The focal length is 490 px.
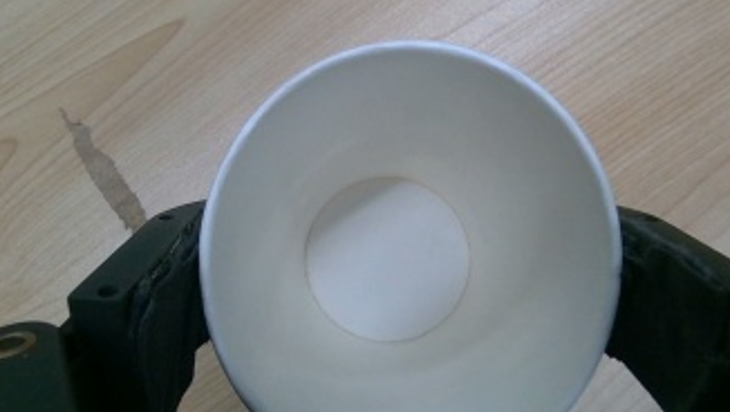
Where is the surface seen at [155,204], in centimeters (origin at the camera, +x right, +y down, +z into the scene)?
(-7.2, 0.0, 16.4)

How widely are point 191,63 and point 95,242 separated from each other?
70mm

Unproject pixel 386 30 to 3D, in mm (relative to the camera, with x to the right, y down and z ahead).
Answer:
(7, -61, 172)

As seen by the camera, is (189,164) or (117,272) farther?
(189,164)

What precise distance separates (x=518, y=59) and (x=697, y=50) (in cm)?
6.2

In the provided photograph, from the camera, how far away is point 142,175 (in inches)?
6.48

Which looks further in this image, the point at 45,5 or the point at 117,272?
the point at 45,5

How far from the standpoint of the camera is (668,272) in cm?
7.7

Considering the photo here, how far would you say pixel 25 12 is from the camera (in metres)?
0.17

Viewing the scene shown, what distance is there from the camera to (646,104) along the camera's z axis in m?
0.17

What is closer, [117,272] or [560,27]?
[117,272]

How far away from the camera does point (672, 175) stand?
6.61 inches

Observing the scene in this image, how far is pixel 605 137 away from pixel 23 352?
17.2cm

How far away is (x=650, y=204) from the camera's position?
16.7cm

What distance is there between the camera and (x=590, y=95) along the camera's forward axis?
0.560 feet

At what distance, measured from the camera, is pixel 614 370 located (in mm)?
160

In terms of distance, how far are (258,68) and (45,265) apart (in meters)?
0.10
